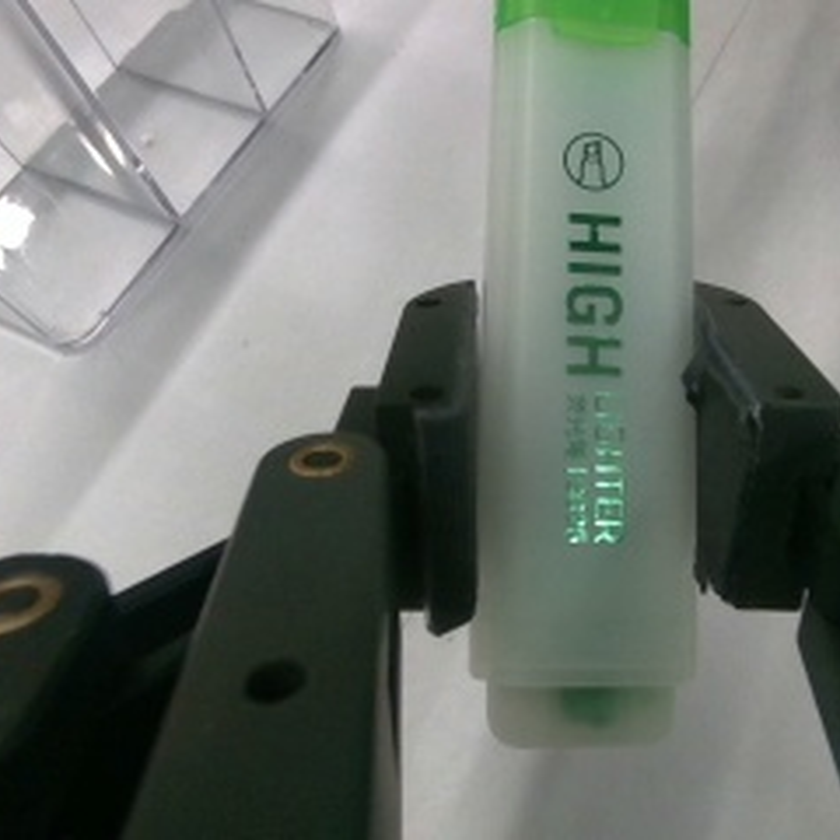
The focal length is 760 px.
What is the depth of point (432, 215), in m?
0.194
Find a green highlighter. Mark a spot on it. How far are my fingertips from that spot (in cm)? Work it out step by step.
Where the fingertips would meet: pixel (555, 387), depth ≈ 10.8 cm
Green highlighter: pixel (586, 621), depth ≈ 7.4 cm
Forward = object depth − fingertip depth = 7.4 − 10.8 = -3.4 cm
Right of the fingertips ≈ 0.2 cm
Down from the fingertips ≈ 2.4 cm
Distance = √(forward² + right² + down²) = √((-3.4)² + 0.2² + 2.4²) = 4.2 cm
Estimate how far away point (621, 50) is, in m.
0.080
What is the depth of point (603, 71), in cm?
7.9
